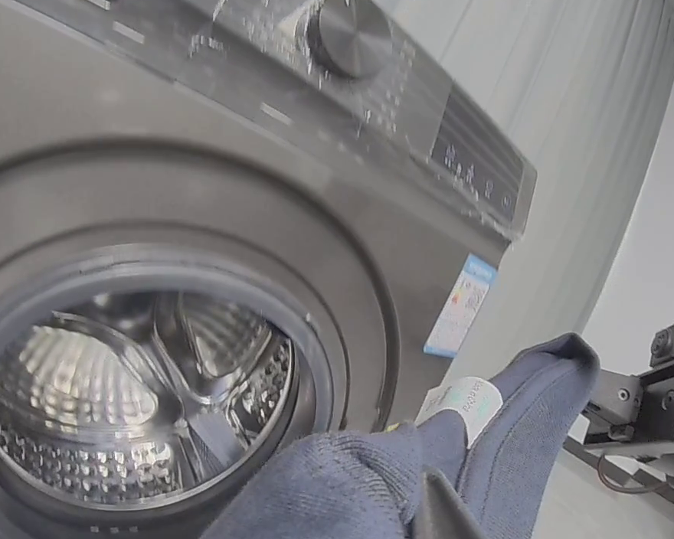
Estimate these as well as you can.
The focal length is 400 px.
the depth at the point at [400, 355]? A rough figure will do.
39 centimeters

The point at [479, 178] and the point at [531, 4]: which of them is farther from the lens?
the point at [531, 4]

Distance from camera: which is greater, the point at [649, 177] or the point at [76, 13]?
the point at [649, 177]

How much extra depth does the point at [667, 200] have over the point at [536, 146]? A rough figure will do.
64 centimeters

